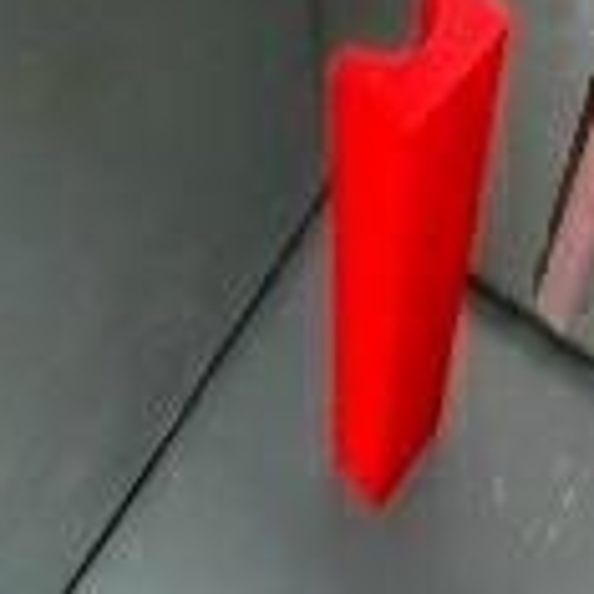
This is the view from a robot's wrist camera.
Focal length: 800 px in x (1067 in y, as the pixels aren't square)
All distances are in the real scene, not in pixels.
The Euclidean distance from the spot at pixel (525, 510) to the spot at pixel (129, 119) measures 17.8 centimetres.
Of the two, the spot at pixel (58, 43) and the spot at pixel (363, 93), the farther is the spot at pixel (58, 43).
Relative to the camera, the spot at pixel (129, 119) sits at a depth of 28.9 centimetres.
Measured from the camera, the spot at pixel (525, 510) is 28.6 centimetres away.
